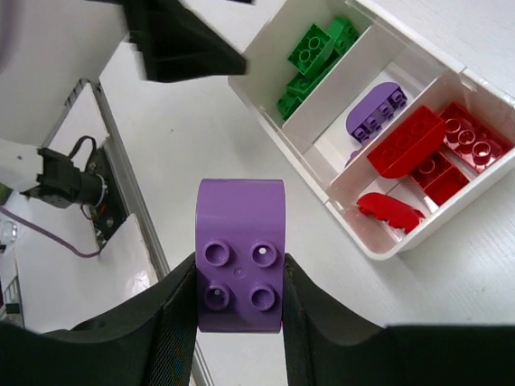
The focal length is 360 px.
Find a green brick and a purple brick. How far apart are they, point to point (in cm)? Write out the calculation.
Green brick: at (289, 103), depth ≈ 42.1 cm
Purple brick: at (239, 212), depth ≈ 12.0 cm
Offset in the image plane ≈ 14.5 cm
Depth offset = 42.1 − 12.0 = 30.1 cm
Total distance = √(offset in the image plane² + depth offset²) = √(14.5² + 30.1²) = 33.4 cm
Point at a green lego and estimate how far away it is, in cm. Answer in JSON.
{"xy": [313, 50], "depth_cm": 38.8}
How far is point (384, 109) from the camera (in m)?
0.35
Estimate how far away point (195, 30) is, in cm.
26.0
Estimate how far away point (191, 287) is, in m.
0.12
